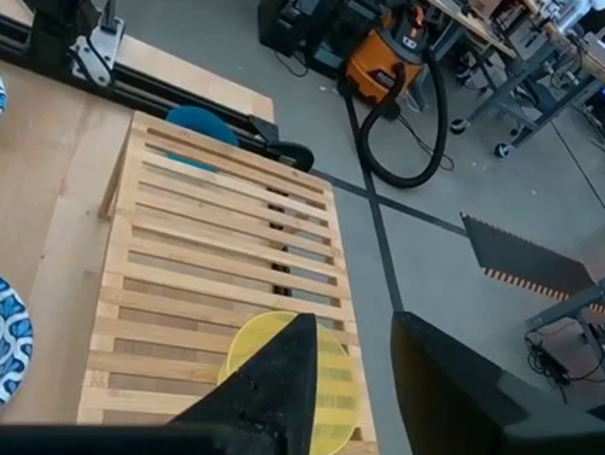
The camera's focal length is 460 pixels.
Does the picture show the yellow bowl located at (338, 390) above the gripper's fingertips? No.
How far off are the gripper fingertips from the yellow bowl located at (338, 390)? Roughly 32.4 centimetres.
